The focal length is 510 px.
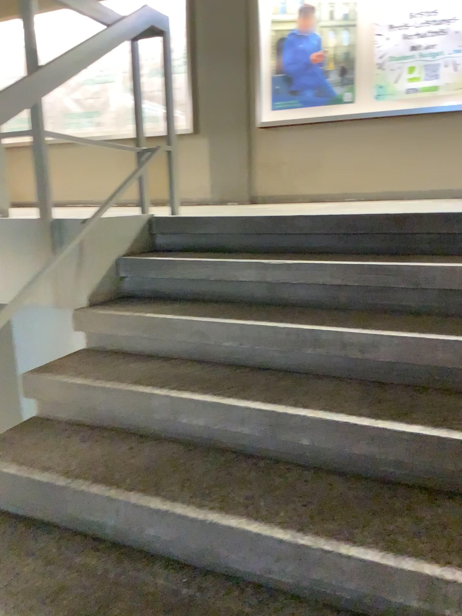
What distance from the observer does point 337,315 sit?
1.74m

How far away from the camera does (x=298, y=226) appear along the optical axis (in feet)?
7.38

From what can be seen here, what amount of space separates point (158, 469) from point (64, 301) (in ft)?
2.71

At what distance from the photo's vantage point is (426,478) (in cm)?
130

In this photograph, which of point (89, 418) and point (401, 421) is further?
point (89, 418)

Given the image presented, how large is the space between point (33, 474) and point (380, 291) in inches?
48.3

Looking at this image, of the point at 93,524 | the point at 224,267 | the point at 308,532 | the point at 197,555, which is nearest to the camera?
the point at 308,532

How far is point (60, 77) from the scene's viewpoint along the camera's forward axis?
5.71 feet

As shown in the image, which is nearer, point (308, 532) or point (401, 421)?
point (308, 532)

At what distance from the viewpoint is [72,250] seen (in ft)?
6.07

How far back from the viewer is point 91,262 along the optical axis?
2.02 m

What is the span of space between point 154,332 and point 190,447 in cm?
46

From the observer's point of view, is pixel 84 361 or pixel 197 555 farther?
pixel 84 361

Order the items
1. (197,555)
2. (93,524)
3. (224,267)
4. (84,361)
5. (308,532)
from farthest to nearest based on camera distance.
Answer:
(224,267)
(84,361)
(93,524)
(197,555)
(308,532)

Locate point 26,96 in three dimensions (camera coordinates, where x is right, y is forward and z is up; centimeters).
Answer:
(-65, 164, 66)

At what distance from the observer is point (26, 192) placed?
2.47 m

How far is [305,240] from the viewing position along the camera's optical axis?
2.16 metres

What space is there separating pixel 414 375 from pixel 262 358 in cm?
47

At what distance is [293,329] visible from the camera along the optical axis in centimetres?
160

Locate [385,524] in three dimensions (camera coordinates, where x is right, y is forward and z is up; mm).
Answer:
(347, 1145, -500)

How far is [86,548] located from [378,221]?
5.29ft

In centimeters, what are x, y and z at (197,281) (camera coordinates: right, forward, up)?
(-13, 204, 8)

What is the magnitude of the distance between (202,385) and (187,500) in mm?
410
